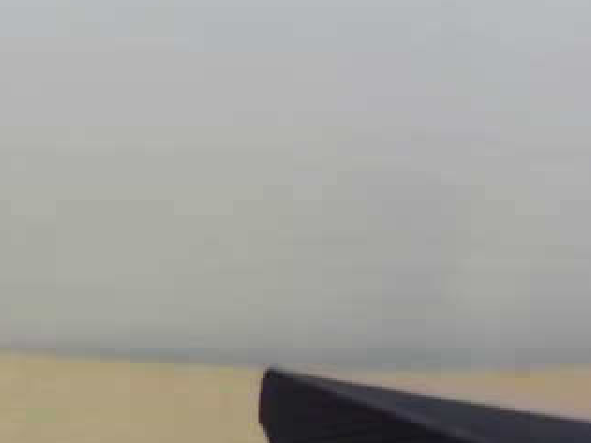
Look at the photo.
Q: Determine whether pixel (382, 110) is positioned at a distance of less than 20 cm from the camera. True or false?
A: False.
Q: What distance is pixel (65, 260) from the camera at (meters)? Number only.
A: 0.548
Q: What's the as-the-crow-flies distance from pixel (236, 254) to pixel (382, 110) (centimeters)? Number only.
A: 19.2
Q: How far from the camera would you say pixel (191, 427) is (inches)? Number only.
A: 14.7
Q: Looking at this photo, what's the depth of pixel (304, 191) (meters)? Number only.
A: 0.590
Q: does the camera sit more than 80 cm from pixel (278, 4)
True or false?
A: False.
